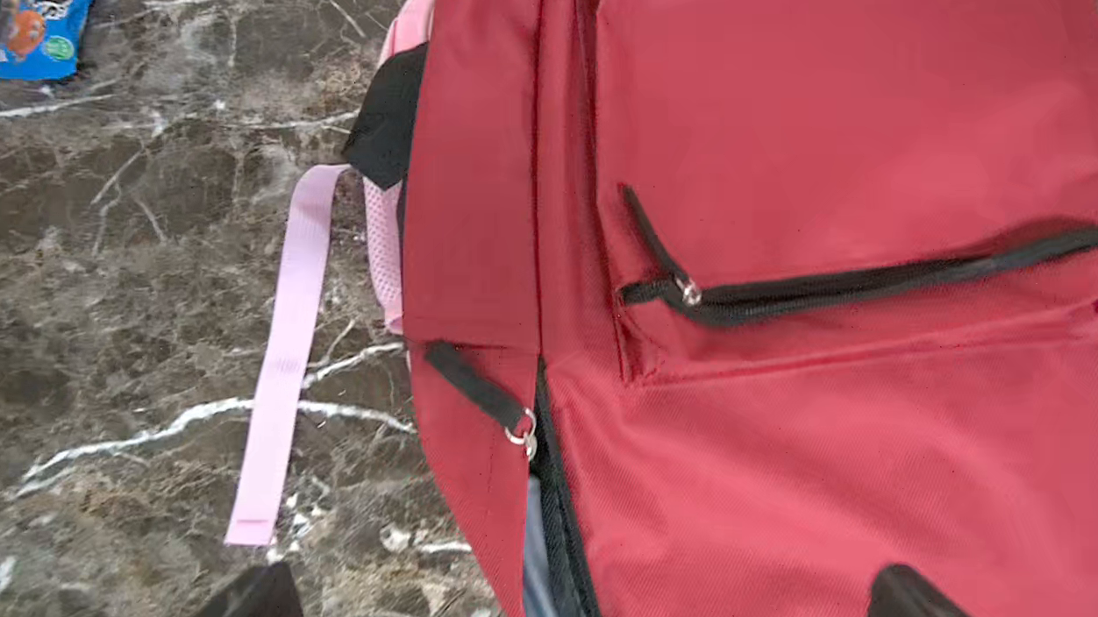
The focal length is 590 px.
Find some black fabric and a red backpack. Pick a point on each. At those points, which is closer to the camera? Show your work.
Black fabric: at (382, 133), depth ≈ 28.2 cm
Red backpack: at (844, 403), depth ≈ 24.9 cm
Depths: 24.9 < 28.2
Closer: red backpack
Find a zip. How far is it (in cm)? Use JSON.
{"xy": [727, 305], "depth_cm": 24.7}
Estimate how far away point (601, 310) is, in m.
0.246
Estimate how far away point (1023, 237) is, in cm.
26.1
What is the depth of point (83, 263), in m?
0.378
